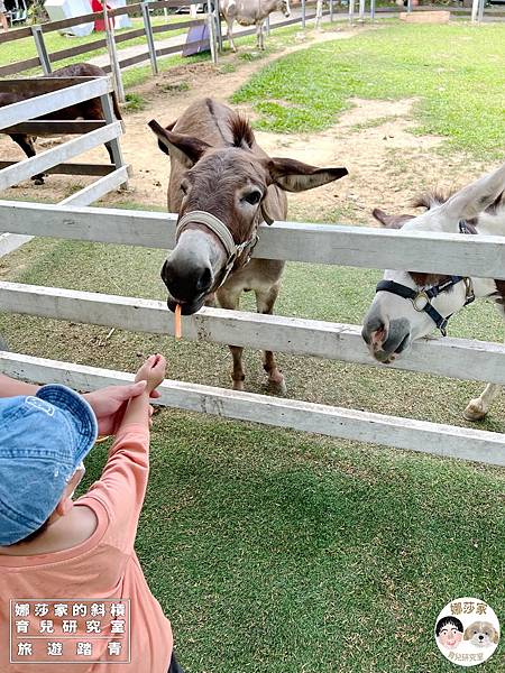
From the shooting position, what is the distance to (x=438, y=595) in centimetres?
227

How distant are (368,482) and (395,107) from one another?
31.5ft

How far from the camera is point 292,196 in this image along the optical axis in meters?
6.72

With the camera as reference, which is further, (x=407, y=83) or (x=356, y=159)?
(x=407, y=83)

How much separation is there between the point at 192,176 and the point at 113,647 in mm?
1757

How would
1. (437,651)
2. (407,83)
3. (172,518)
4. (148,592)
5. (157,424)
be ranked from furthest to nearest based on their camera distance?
1. (407,83)
2. (157,424)
3. (172,518)
4. (437,651)
5. (148,592)

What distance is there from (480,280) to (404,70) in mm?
13131

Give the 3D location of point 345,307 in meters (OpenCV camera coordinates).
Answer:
(0.79, -0.24, 4.43)

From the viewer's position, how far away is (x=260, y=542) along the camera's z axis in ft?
8.25

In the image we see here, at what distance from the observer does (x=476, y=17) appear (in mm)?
22141

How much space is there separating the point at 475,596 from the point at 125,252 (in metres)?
4.46

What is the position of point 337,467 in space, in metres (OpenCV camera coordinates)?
(0.47, 0.73, 2.91)

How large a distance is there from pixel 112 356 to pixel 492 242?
9.84 ft

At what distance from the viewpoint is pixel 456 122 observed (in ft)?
29.7

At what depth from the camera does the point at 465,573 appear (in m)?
2.34

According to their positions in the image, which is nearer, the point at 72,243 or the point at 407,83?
the point at 72,243

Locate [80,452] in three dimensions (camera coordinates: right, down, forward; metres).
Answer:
(-0.38, 0.26, 1.16)

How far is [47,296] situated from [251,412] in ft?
4.10

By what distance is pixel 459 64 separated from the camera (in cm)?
1370

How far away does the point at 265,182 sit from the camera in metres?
2.35

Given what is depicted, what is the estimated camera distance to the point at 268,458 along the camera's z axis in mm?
2990

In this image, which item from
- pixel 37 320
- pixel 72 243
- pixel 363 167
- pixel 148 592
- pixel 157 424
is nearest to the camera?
pixel 148 592

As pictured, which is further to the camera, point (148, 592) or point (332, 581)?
point (332, 581)
